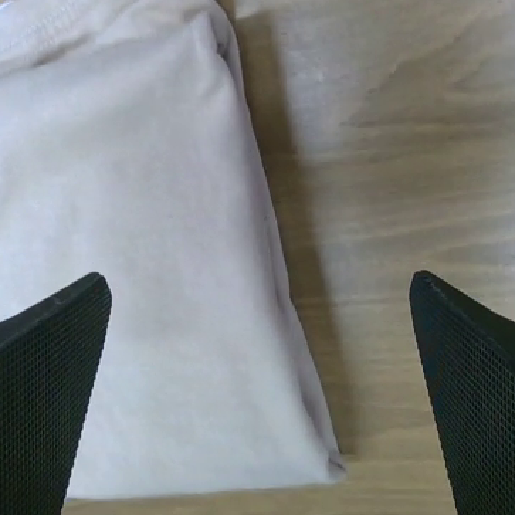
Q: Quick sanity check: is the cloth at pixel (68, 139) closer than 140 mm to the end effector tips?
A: Yes
